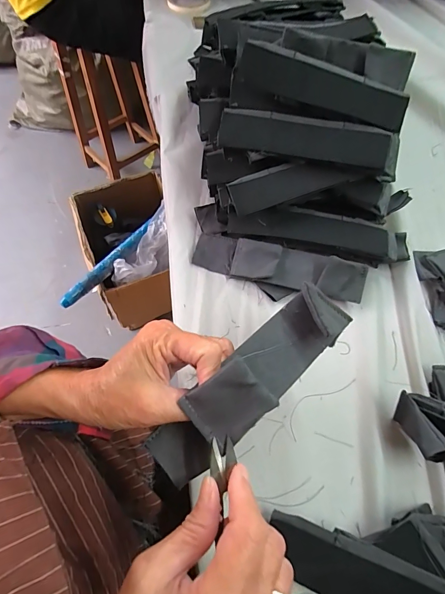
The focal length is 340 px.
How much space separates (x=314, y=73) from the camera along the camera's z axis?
14.25 inches

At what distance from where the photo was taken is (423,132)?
1.778 ft

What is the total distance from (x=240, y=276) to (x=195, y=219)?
0.106 m

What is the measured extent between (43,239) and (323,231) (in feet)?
4.340

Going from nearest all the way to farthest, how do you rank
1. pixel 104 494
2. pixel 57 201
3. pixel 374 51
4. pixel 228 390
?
pixel 228 390
pixel 104 494
pixel 374 51
pixel 57 201

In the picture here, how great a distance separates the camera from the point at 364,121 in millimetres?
366

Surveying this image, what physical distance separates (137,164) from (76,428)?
134.4 centimetres

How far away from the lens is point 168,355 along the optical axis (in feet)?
0.736

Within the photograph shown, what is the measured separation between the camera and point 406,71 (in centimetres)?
38.0

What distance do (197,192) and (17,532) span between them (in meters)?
0.398

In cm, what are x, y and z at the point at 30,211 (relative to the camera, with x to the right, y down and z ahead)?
(-80.1, -35.9, 141.8)

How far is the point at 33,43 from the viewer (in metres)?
1.299

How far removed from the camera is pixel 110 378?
227 millimetres

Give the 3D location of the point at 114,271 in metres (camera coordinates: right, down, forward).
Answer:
(-0.289, -0.067, 0.908)

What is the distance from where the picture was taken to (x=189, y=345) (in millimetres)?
221

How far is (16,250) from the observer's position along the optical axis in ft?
4.546

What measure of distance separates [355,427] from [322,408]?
3.6 centimetres

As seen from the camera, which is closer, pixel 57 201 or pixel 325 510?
pixel 325 510

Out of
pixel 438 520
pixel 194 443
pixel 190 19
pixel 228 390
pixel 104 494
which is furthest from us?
pixel 190 19

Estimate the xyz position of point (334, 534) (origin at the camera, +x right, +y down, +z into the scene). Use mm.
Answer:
(90, 192, 274)

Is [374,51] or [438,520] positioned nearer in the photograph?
[438,520]

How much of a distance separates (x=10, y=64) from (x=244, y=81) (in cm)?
212.5

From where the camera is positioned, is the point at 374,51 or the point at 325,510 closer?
the point at 325,510
